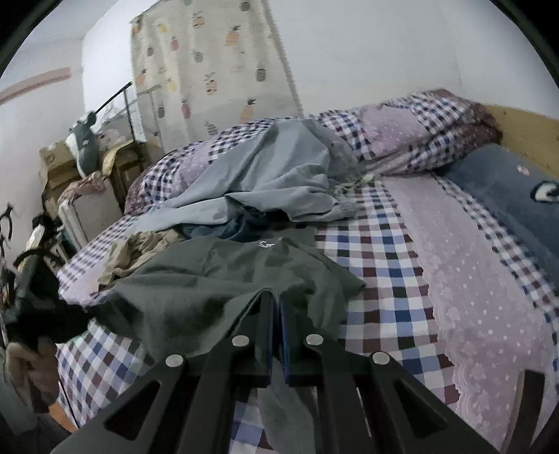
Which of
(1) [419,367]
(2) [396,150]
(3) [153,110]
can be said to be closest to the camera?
(1) [419,367]

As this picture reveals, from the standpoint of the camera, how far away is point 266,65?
3.059ft

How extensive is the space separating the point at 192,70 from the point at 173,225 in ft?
3.929

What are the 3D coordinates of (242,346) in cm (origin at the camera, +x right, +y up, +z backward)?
(-1.3, -4.0, -7.5)

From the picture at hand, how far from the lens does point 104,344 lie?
264mm

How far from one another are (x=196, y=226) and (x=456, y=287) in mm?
575

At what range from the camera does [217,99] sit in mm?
1089

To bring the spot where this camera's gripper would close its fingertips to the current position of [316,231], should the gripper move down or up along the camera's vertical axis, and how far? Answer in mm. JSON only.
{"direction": "up", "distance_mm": 60}

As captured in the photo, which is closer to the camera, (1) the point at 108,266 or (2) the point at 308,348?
(2) the point at 308,348

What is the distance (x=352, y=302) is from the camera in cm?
31.0

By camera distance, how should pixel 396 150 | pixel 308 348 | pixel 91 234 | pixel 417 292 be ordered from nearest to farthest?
pixel 308 348
pixel 417 292
pixel 396 150
pixel 91 234

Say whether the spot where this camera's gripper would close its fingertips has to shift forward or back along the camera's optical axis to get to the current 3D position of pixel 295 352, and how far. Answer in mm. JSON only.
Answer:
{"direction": "back", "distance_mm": 55}

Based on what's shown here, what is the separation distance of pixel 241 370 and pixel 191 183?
3.063 feet

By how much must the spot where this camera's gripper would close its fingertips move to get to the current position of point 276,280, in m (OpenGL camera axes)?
(0.000, -0.015, -0.158)

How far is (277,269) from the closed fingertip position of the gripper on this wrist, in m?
0.183

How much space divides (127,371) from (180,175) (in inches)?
33.64

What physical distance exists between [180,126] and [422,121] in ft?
4.643

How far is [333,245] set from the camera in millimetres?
430

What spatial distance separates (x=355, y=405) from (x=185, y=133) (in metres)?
1.579

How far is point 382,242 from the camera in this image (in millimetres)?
411

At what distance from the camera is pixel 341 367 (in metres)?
0.062

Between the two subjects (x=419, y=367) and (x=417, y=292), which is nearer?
(x=419, y=367)

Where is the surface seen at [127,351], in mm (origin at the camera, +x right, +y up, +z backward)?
(-241, -176, -253)

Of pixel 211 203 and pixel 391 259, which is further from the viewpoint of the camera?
pixel 211 203

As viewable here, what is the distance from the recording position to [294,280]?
27.9 centimetres

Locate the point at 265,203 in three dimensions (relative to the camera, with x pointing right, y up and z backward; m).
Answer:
(-0.023, 0.083, -0.456)

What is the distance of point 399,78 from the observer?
0.778 metres
